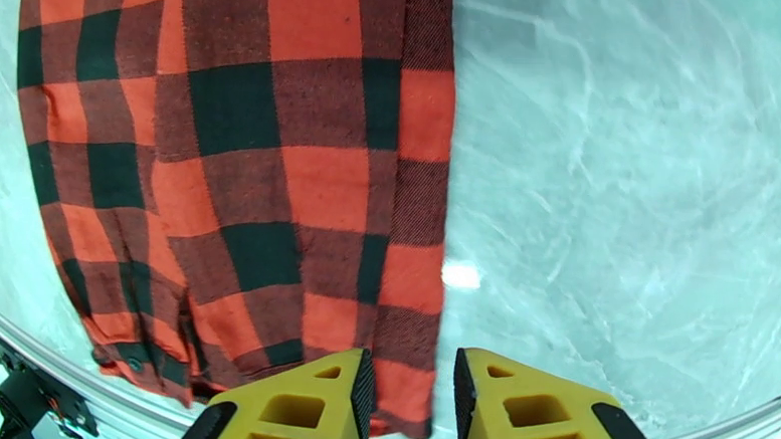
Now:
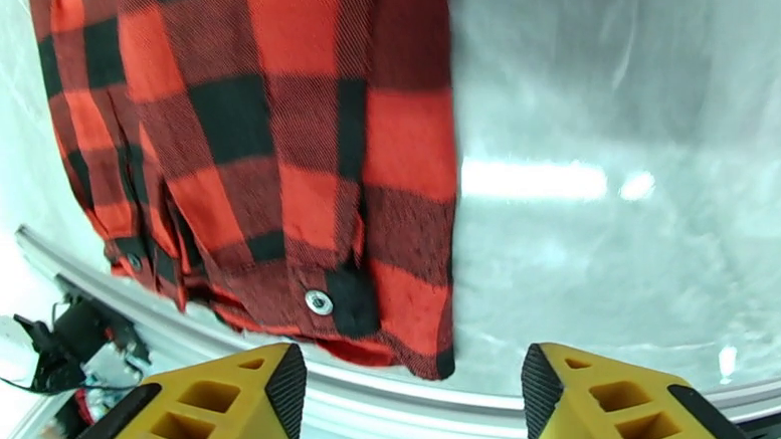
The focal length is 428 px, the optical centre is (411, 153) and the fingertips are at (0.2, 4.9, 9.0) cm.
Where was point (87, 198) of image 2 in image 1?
[84, 305]
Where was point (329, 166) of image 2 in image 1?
[352, 297]
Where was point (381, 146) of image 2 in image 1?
[392, 280]
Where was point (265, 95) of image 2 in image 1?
[296, 242]
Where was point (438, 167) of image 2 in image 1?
[434, 296]
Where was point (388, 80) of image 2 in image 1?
[404, 237]
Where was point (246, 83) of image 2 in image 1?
[279, 231]
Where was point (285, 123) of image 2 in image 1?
[315, 263]
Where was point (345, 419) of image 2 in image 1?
out of view
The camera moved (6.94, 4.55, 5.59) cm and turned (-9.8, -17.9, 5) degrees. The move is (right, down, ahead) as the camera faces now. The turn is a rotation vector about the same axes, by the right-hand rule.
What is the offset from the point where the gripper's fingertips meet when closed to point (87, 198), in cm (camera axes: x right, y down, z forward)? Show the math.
Match in image 1: (84, 305)
Lens distortion: small
Corrected for the turn = (84, 305) rotated by (9.8, 17.9, -5) degrees = (277, 227)
Parallax in x = 277 − 87 = 190 px
Pixels from centre = 277 − 411 = -134 px
Depth = (focal length × move right − pixels from centre × move ahead) ÷ parallax = (428 × 6.94 − (-134) × 5.59) ÷ 190 = (2970.32 − (-749.06)) ÷ 190 = 3719.38 ÷ 190 = 19.6 cm
Right of the camera ≈ -19.6 cm
Down from the camera ≈ 2.7 cm
From the fingertips = (right, down, depth) − fingertips = (-19.6, 2.7, 19.6) − (0.2, 4.9, 9.0) = (-19.8, -2.2, 10.6) cm
Between the fingers? no
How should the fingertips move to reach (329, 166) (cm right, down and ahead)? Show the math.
Match in image 1: (352, 297)
Lens distortion: small
Corrected for the turn = (352, 297) rotated by (9.8, 17.9, -5) degrees = (496, 218)
Parallax in x = 496 − 329 = 167 px
Pixels from centre = 496 − 411 = 85 px
Depth = (focal length × move right − pixels from centre × move ahead) ÷ parallax = (428 × 6.94 − 85 × 5.59) ÷ 167 = (2970.32 − 475.15) ÷ 167 = 2495.17 ÷ 167 = 14.9 cm
Right of the camera = (x − centre x) × depth ÷ focal length = (329 − 411) × 14.9 ÷ 428 = -2.9 cm
Down from the camera = (y − centre y) × depth ÷ focal length = (166 − 153) × 14.9 ÷ 428 = 0.5 cm
From the fingertips = (right, down, depth) − fingertips = (-2.9, 0.5, 14.9) − (0.2, 4.9, 9.0) = (-3.1, -4.4, 5.9) cm
Between the fingers? no
